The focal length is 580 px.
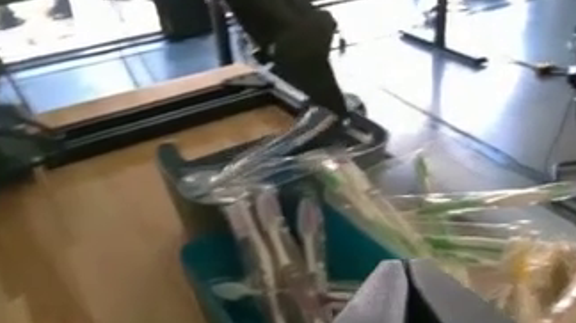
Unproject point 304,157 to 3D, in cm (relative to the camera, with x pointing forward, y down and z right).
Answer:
(50.0, -0.4, 1.6)

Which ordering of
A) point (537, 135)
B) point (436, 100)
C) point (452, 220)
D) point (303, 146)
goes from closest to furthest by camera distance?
point (452, 220), point (303, 146), point (537, 135), point (436, 100)

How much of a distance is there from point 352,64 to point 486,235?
3.052 m

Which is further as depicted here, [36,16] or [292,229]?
[36,16]

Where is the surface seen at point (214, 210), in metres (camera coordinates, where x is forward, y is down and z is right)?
(0.466, 0.039, -0.057)

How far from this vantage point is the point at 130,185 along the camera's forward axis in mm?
668

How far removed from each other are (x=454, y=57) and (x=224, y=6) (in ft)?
10.089

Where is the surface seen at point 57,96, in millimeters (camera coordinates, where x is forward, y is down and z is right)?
(3296, -348, -1230)

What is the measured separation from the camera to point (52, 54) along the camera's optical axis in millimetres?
3810

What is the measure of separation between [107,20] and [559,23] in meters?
2.955

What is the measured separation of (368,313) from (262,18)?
44.5 cm

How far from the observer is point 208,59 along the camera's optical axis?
11.985 feet

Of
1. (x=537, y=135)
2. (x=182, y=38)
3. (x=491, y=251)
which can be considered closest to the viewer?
(x=491, y=251)

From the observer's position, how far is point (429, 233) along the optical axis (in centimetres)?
46.1

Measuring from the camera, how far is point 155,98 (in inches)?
33.59

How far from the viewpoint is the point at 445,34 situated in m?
3.544

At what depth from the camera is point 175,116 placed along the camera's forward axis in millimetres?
785

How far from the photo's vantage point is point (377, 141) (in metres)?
0.540

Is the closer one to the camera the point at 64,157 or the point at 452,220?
the point at 452,220

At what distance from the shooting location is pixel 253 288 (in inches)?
17.05

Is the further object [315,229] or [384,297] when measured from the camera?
[315,229]

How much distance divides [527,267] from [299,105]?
1.585 feet

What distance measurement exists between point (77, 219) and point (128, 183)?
0.074 meters
